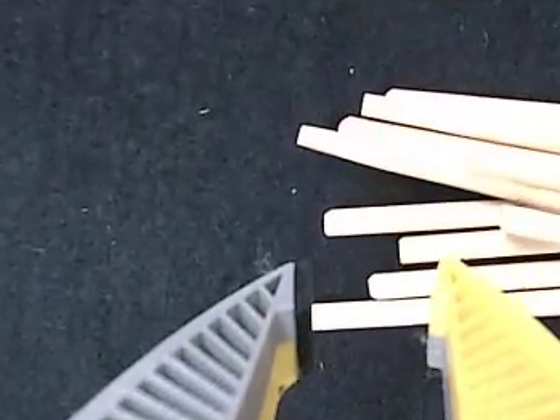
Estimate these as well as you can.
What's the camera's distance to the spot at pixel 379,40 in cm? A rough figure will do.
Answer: 15
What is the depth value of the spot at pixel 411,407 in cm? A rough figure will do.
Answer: 16
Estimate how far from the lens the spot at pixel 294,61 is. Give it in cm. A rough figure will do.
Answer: 15
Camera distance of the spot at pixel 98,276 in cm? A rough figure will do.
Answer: 17
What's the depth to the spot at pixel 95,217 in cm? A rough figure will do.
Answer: 16
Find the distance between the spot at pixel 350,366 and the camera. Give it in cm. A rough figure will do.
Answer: 16
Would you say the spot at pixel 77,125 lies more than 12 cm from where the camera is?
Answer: Yes.
